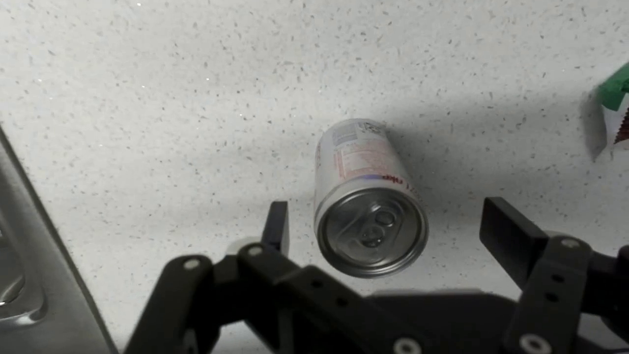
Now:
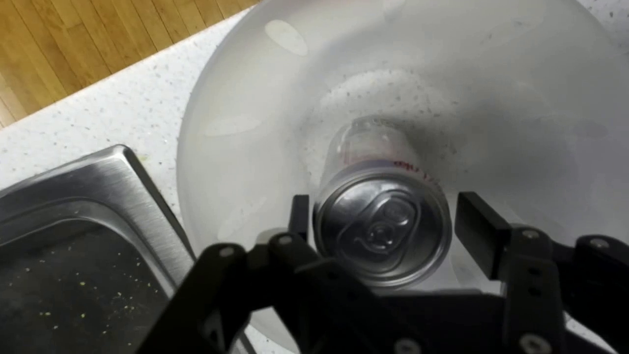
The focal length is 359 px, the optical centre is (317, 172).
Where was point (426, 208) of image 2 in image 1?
moved
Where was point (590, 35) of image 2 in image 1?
out of view
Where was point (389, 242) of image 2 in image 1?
moved
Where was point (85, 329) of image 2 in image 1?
out of view
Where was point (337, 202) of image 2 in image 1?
moved
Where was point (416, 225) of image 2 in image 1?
moved
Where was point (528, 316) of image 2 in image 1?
on the gripper
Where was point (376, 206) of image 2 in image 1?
moved
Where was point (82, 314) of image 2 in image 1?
out of view
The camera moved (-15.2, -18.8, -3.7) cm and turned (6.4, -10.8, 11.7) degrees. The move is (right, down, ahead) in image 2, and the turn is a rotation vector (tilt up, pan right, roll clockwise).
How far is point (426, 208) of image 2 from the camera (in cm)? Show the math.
Same point in image 1: it moved, so can't triangulate
Depth by eye ~ 13.7 cm
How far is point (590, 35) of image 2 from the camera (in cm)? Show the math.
Same point in image 1: out of view, so can't triangulate
Depth by eye ~ 12.8 cm
